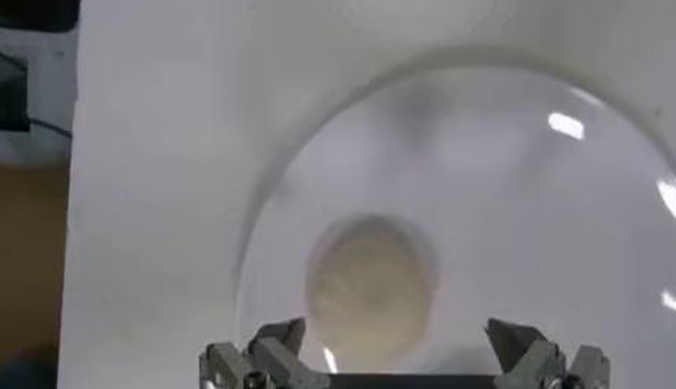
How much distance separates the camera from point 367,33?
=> 33.4 cm.
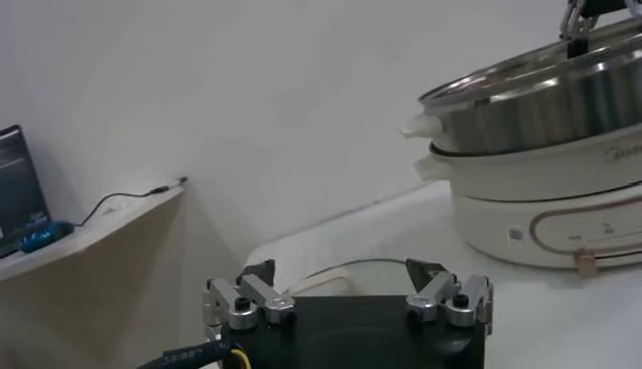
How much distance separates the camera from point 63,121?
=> 74.4 cm.
